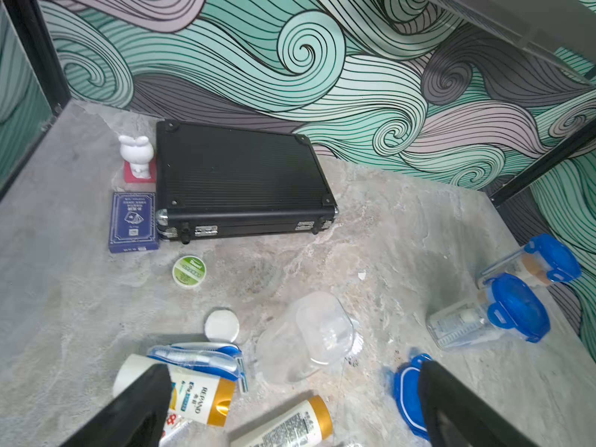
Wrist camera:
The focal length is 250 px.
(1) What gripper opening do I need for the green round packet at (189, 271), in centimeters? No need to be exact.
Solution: 5 cm or so.
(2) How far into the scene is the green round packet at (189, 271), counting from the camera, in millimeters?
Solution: I'd say 365 mm.
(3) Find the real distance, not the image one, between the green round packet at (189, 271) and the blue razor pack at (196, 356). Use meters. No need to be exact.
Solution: It's about 0.12 m.
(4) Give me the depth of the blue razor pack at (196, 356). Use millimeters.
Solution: 285 mm or so.
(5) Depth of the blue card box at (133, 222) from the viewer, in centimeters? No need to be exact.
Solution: Close to 36 cm.
